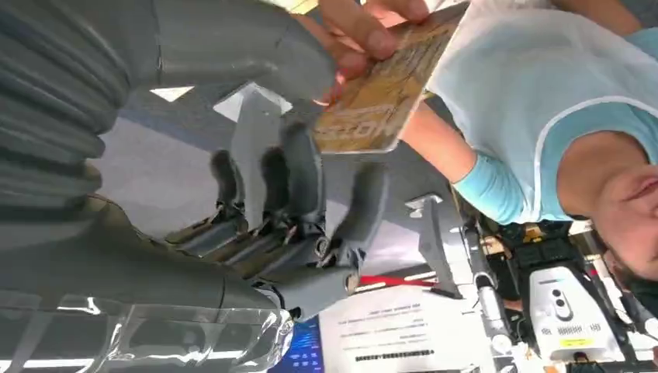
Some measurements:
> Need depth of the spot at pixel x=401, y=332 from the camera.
Maybe 5649 millimetres.
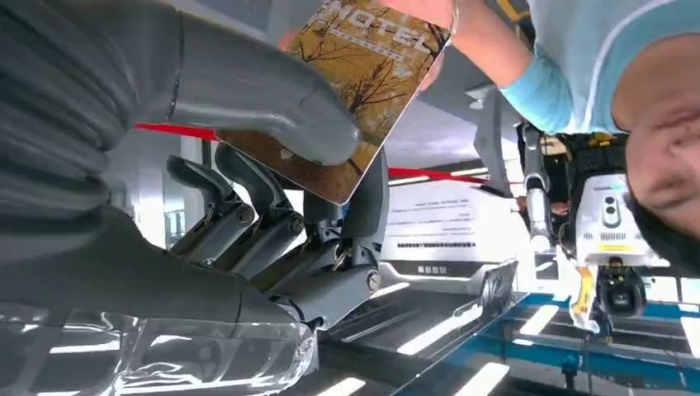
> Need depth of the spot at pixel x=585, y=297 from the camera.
Maybe 1414 millimetres.
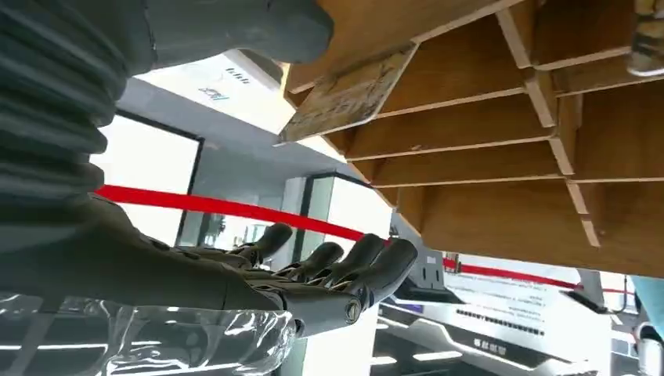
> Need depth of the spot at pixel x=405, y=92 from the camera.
Maybe 146 millimetres.
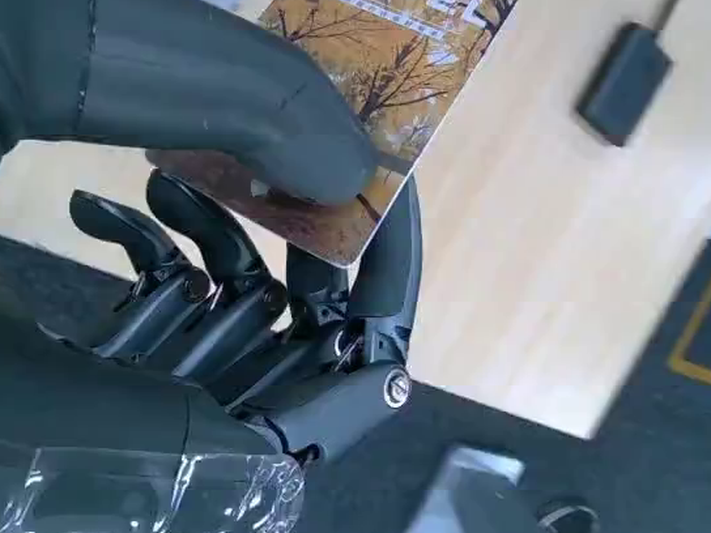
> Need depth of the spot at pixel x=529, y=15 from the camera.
Maybe 350 millimetres.
